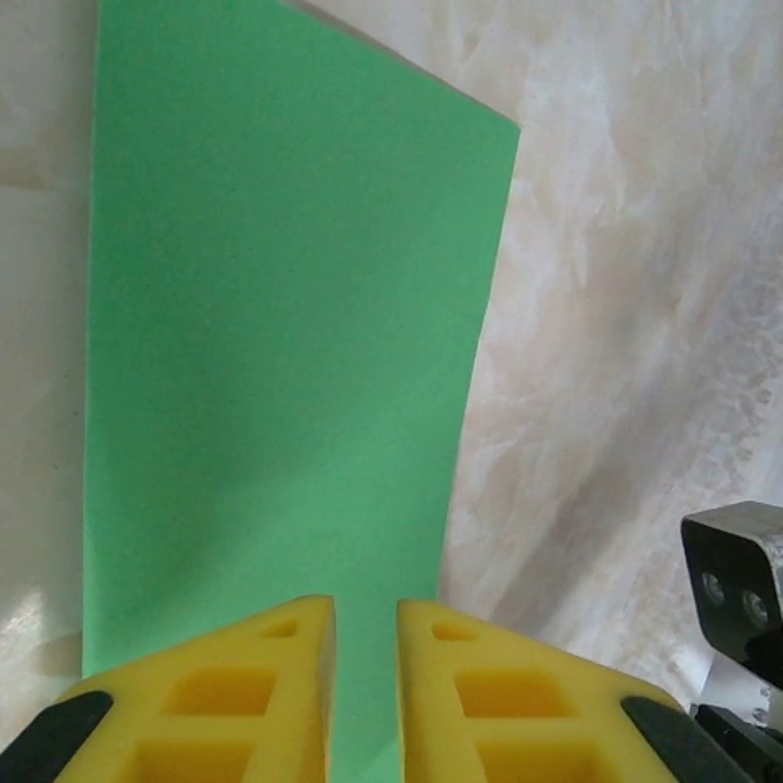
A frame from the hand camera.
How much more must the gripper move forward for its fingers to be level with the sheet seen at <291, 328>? 0.036 metres
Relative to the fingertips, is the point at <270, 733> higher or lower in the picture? lower
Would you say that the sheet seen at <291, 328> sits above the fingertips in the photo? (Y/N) Y
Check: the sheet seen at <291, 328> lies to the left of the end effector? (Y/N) Y
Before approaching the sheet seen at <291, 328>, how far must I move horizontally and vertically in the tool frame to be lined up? left by 0.013 metres, then up by 0.034 metres
